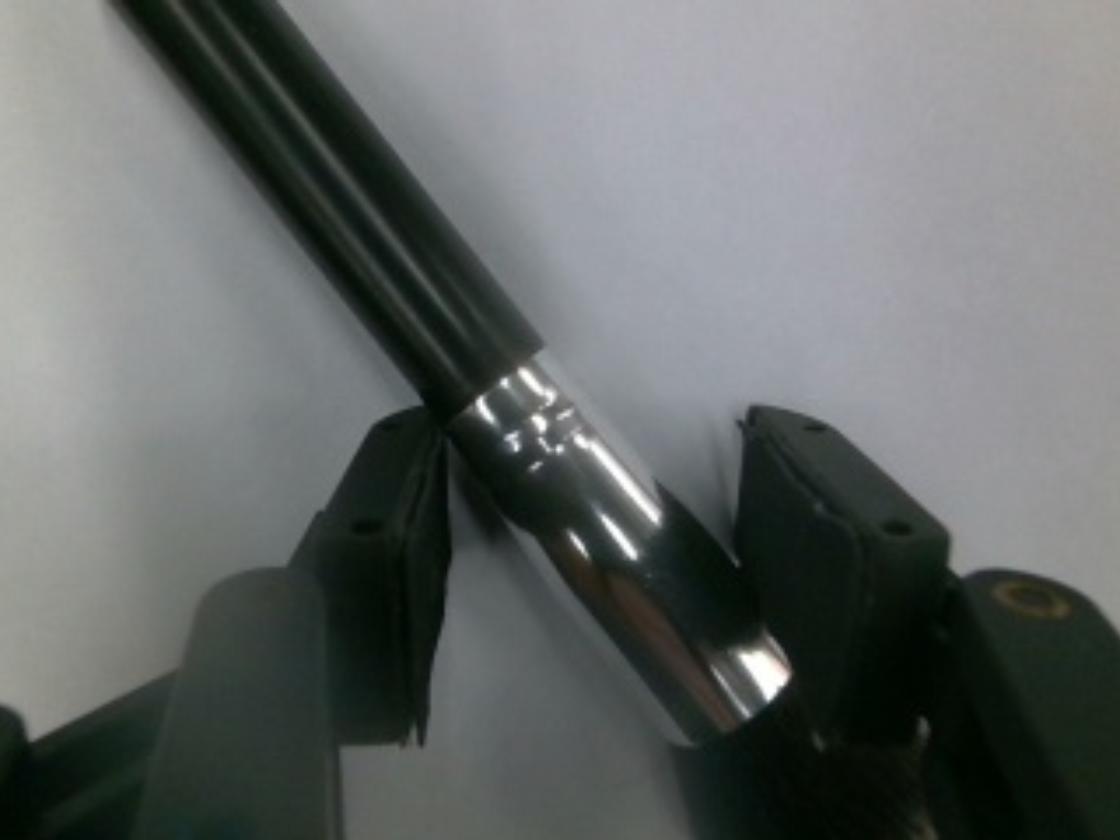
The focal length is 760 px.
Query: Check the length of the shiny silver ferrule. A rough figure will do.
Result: approximately 0.05 m
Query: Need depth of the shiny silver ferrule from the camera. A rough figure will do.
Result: approximately 0.09 m
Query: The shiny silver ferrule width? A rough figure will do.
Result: approximately 0.02 m
